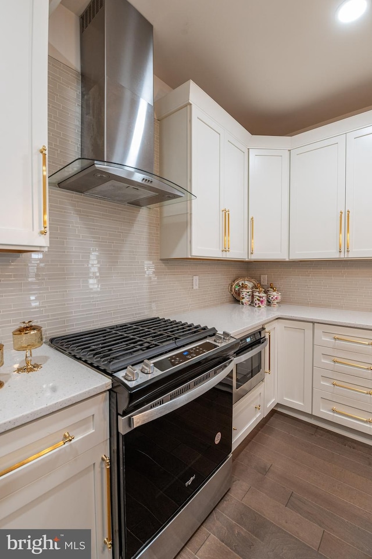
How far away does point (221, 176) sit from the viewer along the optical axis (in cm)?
206

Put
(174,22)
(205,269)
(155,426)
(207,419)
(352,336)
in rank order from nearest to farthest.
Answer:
(155,426), (207,419), (174,22), (352,336), (205,269)

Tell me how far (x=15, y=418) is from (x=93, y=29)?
1861 mm

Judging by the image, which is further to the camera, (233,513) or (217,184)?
(217,184)

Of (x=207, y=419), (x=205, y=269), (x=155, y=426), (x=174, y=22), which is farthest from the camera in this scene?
(x=205, y=269)

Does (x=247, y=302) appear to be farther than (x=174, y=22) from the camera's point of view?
Yes

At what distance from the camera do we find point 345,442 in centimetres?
200

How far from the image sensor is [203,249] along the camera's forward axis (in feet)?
6.20

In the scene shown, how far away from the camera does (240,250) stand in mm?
2354

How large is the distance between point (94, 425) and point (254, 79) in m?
2.48

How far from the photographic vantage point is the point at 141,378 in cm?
95

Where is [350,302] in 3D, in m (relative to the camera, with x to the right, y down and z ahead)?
(1.54, 0.21, 2.46)

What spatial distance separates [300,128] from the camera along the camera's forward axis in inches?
109

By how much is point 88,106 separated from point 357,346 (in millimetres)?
2355

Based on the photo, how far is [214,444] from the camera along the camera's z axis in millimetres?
1395

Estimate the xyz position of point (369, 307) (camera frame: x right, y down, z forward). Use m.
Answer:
(1.66, 0.26, 2.37)

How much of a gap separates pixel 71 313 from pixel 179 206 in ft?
3.24

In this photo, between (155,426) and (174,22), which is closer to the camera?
(155,426)

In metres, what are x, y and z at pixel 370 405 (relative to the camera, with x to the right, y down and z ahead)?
(1.34, 0.91, 1.91)

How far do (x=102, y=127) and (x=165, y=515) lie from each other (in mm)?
1846

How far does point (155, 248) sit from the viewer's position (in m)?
1.97

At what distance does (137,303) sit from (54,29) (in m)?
1.60

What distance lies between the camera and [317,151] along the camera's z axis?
7.57ft
